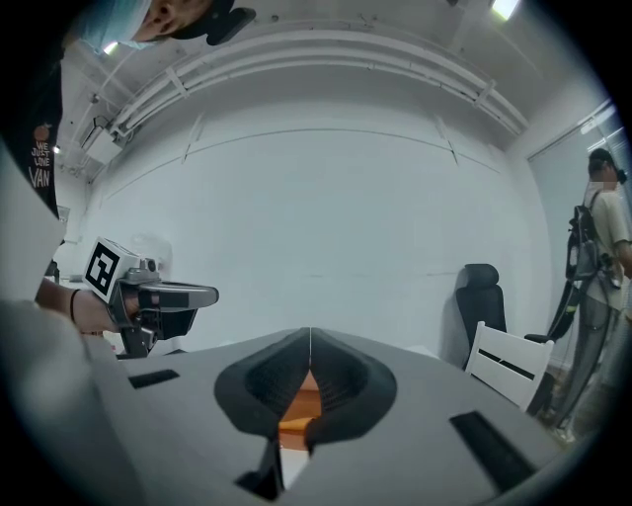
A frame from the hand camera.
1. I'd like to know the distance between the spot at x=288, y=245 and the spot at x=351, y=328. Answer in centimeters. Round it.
60 centimeters
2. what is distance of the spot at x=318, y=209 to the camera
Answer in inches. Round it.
34 inches
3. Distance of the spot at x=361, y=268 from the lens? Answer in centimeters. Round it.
82 centimeters
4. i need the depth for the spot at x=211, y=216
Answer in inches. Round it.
36 inches
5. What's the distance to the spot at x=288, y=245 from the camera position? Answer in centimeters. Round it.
86 centimeters
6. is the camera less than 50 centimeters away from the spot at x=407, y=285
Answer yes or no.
no
